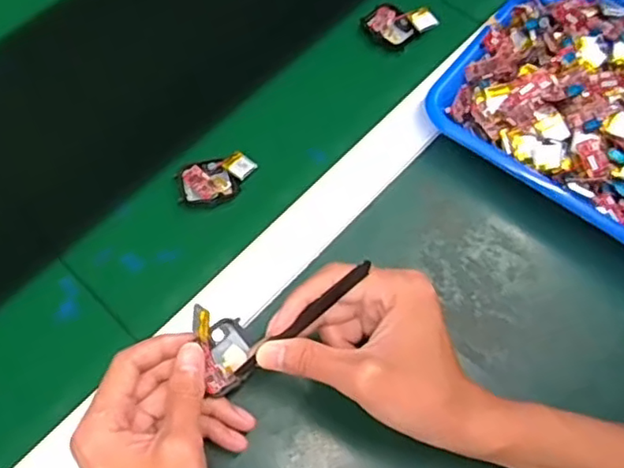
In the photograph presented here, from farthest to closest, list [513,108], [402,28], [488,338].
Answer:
[402,28] > [513,108] > [488,338]

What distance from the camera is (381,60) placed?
54.3 centimetres

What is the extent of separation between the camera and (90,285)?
1.415 ft

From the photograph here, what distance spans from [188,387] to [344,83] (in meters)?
0.299

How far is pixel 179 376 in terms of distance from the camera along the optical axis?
0.354 metres

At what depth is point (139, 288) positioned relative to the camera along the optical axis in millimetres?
435

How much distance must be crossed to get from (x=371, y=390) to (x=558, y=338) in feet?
0.602

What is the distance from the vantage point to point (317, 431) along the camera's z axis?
399 mm

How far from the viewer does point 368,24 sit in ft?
1.802

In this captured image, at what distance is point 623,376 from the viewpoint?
45.3 centimetres

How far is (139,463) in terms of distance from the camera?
316mm

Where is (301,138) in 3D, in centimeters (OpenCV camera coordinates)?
(-1.0, -7.7, 49.9)

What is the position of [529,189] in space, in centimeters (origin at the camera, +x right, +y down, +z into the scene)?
(15.5, -3.3, 47.4)

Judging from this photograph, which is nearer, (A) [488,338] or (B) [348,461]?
(B) [348,461]

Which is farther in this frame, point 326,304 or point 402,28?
point 402,28

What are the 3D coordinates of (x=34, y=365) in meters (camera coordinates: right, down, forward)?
(-0.196, 0.093, 0.408)

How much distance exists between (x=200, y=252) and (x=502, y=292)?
0.718 ft

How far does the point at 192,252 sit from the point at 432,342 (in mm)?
189

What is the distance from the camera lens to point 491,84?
1.662 feet

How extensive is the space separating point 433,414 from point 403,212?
173mm

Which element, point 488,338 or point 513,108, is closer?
point 488,338

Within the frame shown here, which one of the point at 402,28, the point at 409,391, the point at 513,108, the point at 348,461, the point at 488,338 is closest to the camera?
the point at 409,391

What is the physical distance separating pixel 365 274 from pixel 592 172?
0.217m
